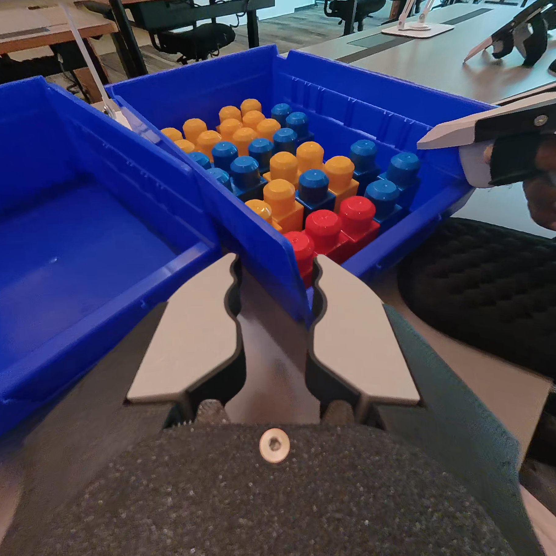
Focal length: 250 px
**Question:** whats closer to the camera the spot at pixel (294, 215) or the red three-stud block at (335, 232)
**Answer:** the red three-stud block at (335, 232)

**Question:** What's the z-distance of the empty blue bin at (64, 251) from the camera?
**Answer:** about 252 millimetres

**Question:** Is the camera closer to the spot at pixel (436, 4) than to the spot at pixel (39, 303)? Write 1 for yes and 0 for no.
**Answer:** 0

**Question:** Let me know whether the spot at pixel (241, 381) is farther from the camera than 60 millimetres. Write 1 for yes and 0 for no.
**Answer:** 1

